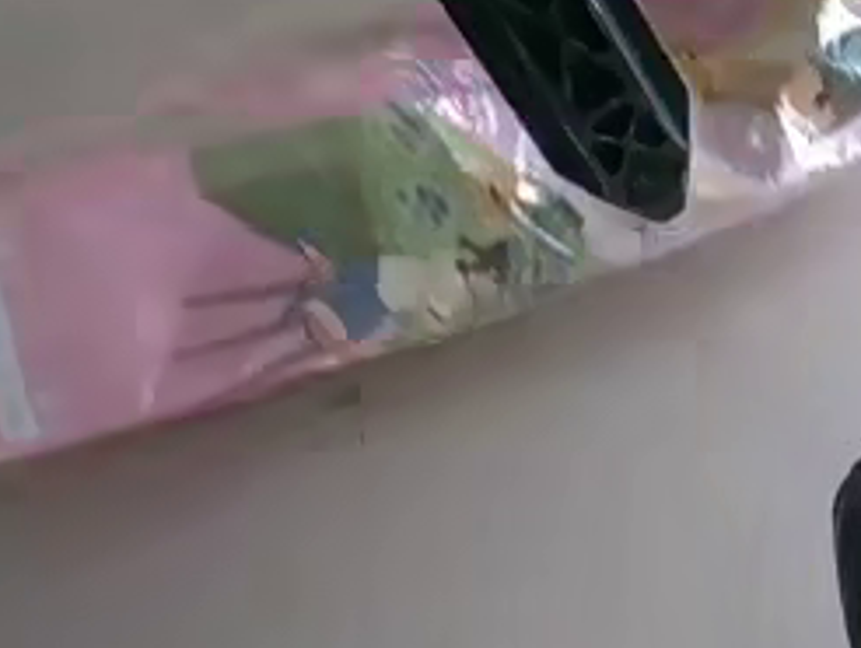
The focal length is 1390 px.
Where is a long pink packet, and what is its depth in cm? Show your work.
Position in the image: (330, 204)
Edge pixels: (400, 24), (495, 317)
Apparent span = sqrt((495 - 400)**2 + (317 - 24)**2) = 308 px
Real span ~ 6.8 cm
Depth = focal length * real span / apparent span = 1390 * 6.8 / 308 = 30.7 cm
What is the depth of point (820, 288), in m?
0.338
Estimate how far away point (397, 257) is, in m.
0.289
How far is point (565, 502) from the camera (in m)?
0.302
